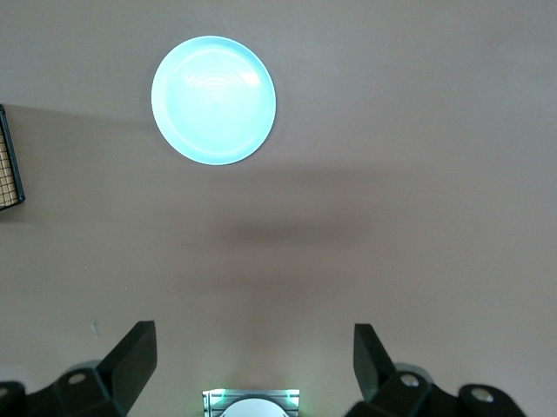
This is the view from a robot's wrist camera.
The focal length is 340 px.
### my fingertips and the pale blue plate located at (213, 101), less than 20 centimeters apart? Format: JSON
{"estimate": false}

